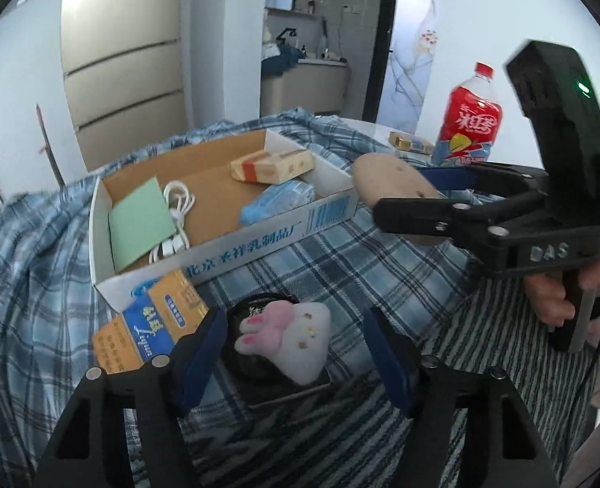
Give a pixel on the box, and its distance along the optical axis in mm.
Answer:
(230, 256), 182 mm

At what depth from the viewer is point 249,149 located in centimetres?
33.2

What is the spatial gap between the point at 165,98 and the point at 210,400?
3.799 ft

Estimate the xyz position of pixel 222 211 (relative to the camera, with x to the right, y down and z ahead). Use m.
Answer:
(-0.080, -0.034, 0.248)

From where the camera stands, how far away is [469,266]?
22.2cm

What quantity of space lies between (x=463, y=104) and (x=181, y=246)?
399 mm

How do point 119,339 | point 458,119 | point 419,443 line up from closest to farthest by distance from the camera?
point 419,443 < point 119,339 < point 458,119

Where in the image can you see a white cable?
(177, 207)

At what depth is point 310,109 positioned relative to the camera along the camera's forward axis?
1.601m

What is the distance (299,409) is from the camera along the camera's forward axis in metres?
0.114

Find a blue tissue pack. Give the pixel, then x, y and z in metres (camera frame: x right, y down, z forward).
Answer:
[279, 201], at (-0.018, -0.038, 0.223)

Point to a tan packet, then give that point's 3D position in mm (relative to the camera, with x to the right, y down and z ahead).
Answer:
(271, 166), at (-28, -77, 241)

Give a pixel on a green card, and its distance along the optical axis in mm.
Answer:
[141,224], 200 mm

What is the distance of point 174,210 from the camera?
0.213m

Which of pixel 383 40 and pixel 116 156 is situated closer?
pixel 116 156

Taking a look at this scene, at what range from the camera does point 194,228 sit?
0.744 feet

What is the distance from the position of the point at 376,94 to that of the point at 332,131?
1.836 m

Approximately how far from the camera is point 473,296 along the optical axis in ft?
0.525

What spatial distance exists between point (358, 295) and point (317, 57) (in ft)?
7.257

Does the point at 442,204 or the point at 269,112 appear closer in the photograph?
the point at 442,204

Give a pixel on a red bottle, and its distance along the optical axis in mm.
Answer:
(471, 122), 271 mm

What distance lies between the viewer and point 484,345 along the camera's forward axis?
130 mm

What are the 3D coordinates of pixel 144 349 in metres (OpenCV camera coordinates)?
(-0.090, 0.061, 0.116)
